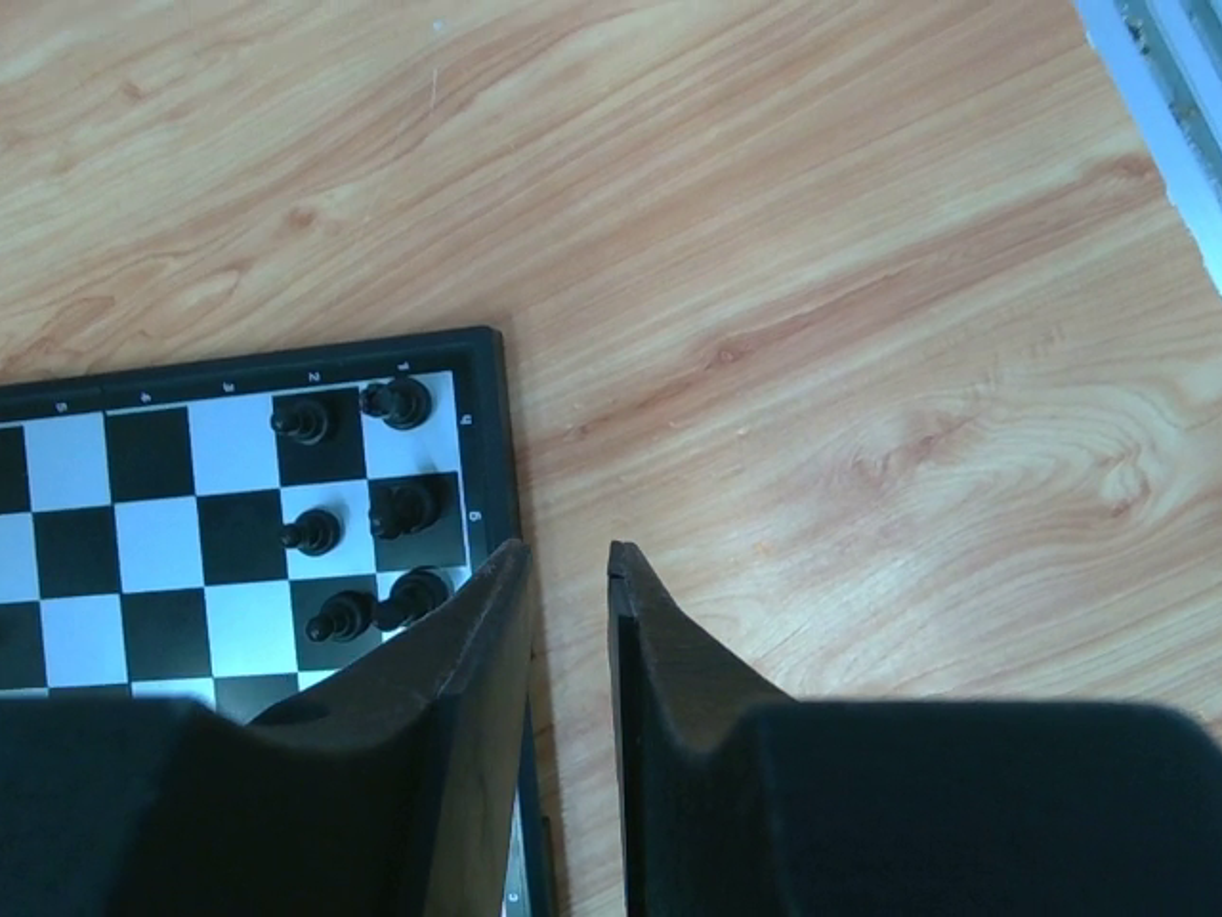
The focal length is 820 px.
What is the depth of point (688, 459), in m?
0.277
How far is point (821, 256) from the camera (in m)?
0.271
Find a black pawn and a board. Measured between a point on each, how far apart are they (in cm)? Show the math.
Black pawn: at (398, 402), depth ~ 26.2 cm
Board: at (123, 587), depth ~ 28.7 cm
Gap in the image plane ~ 12.2 cm
Depth gap = 28.7 - 26.2 = 2.5 cm
Total distance = sqrt(gap in the image plane**2 + depth gap**2) = sqrt(12.2**2 + 2.5**2) = 12.5 cm
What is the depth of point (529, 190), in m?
0.284
